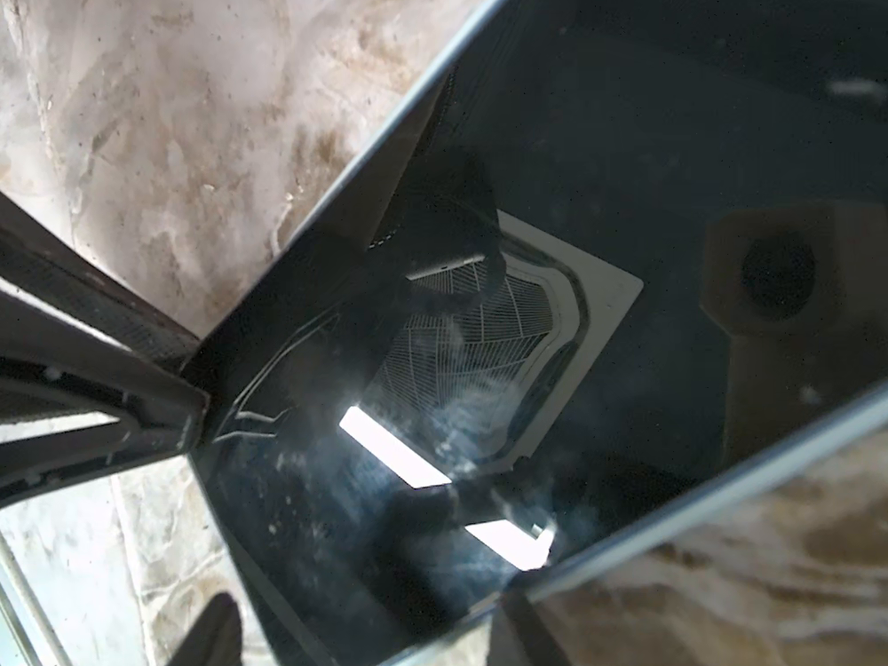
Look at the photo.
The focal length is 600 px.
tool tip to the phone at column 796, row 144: 0.09 m.
